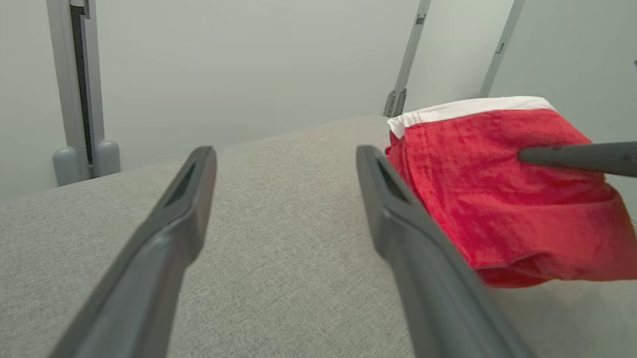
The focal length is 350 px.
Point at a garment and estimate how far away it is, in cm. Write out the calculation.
Pixel: (518, 208)
Opposite edges: (509, 97), (523, 287)
Size in pixels = sqrt((523 - 509)^2 + (287 - 97)^2) = 191 px
True size: about 15.3 cm
Depth = focal length * true size / size in pixels = 350 * 15.3 / 191 = 28.0 cm
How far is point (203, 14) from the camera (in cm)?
69.9
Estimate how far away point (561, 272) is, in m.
0.234
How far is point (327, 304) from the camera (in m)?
0.257
